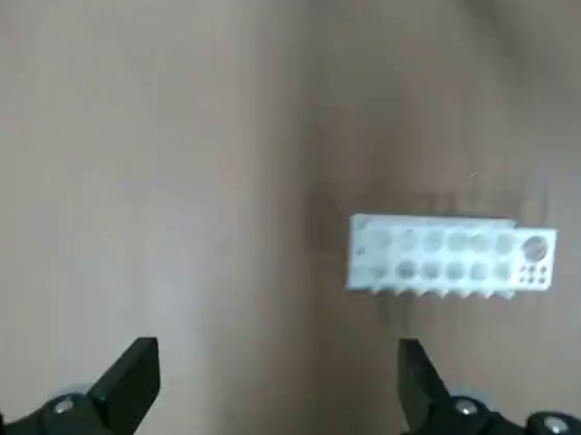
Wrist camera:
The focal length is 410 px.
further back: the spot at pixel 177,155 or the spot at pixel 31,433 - the spot at pixel 177,155
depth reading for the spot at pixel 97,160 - 54 cm
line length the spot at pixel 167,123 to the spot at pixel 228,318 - 27 cm
